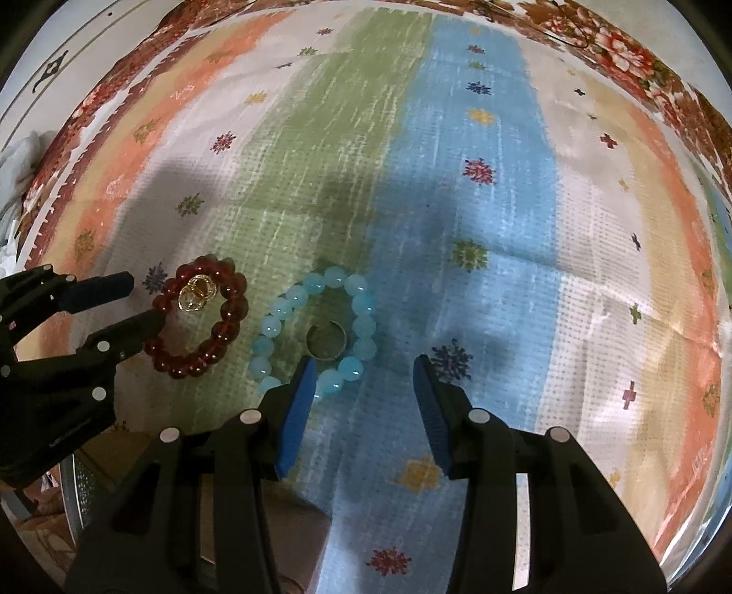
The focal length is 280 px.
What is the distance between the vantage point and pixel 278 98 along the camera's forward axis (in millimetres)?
190

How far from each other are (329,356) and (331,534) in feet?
0.33

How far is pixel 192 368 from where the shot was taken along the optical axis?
0.429 ft

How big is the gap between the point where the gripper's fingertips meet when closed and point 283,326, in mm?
50

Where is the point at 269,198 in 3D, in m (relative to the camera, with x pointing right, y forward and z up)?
(-0.060, 0.161, 0.061)

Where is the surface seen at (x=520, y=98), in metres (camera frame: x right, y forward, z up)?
(0.144, 0.184, 0.184)

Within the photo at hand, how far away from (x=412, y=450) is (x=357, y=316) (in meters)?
0.07

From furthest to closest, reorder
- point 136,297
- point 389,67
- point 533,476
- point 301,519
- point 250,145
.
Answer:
point 389,67, point 250,145, point 136,297, point 301,519, point 533,476

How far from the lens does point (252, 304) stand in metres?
0.14

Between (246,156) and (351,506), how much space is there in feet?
0.75

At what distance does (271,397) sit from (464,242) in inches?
4.84

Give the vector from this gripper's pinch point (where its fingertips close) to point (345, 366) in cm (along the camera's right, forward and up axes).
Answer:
(-1.1, 0.2, 0.3)

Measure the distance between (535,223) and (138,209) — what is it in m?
0.29

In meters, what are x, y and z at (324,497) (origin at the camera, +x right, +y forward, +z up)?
(-0.022, 0.116, -0.103)

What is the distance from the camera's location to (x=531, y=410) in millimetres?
121

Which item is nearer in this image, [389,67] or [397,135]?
[397,135]

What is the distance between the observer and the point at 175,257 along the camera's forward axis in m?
0.15

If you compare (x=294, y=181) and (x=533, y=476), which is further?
(x=294, y=181)

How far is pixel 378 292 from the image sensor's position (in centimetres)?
14.2

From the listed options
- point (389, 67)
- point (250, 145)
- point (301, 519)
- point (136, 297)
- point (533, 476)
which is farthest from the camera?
point (389, 67)

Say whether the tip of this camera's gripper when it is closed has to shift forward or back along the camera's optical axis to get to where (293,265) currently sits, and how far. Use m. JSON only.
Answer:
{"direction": "forward", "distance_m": 0.019}

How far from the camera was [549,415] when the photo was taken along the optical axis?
11.9 centimetres

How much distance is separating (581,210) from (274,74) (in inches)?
11.62

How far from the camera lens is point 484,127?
0.17 meters

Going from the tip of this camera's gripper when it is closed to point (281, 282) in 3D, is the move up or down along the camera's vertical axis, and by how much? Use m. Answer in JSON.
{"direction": "up", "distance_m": 0.044}

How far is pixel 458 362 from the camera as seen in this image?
13.1cm

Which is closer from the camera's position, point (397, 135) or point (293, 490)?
point (293, 490)
